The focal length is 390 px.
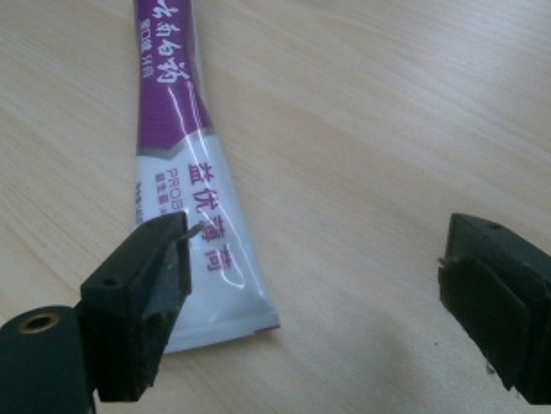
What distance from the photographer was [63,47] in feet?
0.689

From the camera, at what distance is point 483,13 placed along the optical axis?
0.719 ft

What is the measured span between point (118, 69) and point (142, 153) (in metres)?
0.077

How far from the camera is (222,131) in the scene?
0.177 m

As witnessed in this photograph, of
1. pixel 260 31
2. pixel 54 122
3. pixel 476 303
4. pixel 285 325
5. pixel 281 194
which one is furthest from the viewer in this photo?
pixel 260 31

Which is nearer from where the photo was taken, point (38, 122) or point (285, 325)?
point (285, 325)

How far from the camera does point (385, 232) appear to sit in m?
0.150

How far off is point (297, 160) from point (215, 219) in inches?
2.01

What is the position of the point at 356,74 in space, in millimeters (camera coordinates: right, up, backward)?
(41, 67, -195)

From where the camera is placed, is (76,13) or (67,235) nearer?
(67,235)

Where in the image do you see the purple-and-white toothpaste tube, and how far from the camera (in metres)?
(190,165), 0.144 metres

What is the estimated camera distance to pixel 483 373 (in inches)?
4.87

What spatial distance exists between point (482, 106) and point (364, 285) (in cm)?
11.0

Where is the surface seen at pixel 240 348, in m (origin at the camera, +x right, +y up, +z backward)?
(-0.012, -0.047, -0.129)

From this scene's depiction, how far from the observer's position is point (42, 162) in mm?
170

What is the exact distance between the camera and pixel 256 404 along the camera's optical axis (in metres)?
0.121

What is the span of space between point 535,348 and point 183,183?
0.113 meters

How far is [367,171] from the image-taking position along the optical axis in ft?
0.542
